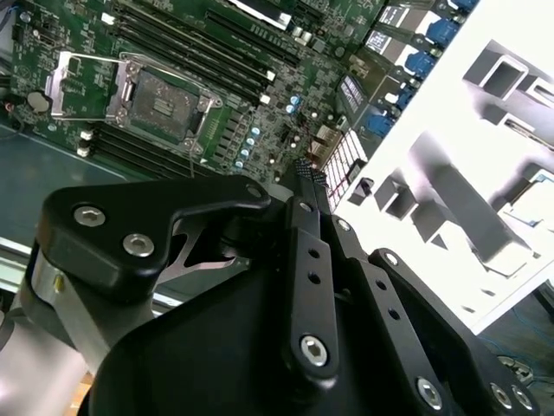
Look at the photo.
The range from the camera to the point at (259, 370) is sixty-three millimetres.
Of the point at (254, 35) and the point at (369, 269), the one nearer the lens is the point at (369, 269).
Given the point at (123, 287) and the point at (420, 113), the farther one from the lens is the point at (420, 113).
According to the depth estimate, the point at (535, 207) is three hundred eighty-four millimetres from the camera.
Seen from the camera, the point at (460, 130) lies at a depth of three hundred fifty-seven millimetres.
